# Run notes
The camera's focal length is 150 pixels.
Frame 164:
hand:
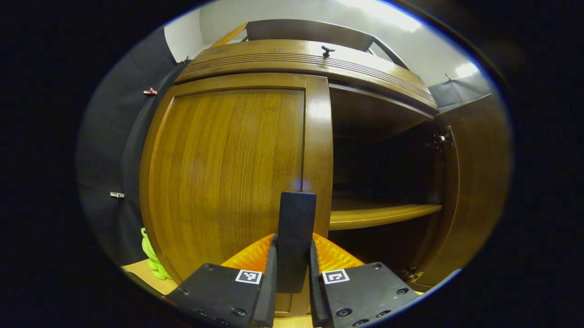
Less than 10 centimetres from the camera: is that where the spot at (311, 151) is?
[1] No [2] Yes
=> [1]
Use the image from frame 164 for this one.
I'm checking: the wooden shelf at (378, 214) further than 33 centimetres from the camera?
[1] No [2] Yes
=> [1]
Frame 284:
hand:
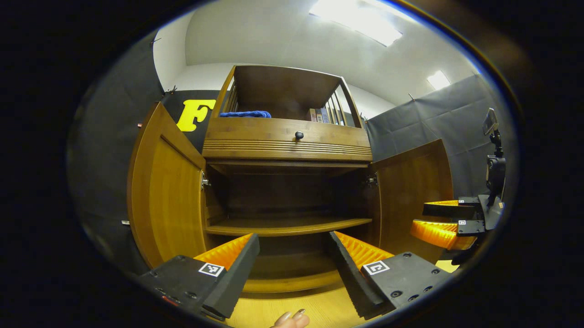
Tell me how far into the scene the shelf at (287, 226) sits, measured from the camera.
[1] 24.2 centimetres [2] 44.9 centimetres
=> [2]
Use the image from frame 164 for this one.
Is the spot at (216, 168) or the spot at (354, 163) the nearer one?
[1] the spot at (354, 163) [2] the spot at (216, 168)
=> [2]
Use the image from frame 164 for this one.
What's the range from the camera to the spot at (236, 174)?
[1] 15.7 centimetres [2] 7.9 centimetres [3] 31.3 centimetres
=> [1]
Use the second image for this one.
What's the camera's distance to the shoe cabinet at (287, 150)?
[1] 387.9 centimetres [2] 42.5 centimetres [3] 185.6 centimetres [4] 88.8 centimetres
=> [2]
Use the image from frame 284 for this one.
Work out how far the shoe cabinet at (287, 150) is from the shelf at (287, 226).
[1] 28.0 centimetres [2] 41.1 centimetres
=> [1]
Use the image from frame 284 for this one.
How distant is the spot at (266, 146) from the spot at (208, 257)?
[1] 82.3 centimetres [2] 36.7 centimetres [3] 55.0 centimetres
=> [2]
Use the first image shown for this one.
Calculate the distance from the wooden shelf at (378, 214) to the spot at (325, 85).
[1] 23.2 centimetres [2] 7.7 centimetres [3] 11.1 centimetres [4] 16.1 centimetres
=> [1]
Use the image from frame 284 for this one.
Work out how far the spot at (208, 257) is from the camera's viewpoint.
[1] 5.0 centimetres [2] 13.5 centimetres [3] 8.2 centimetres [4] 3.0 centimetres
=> [3]
